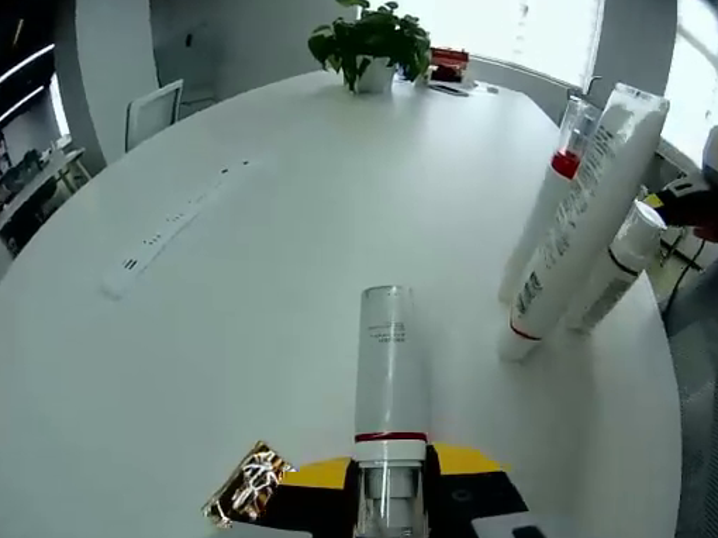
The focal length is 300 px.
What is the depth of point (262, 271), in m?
0.245
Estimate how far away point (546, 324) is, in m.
0.160
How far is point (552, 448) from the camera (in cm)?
15.9
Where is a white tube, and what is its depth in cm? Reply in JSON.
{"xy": [390, 392], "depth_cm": 11.0}
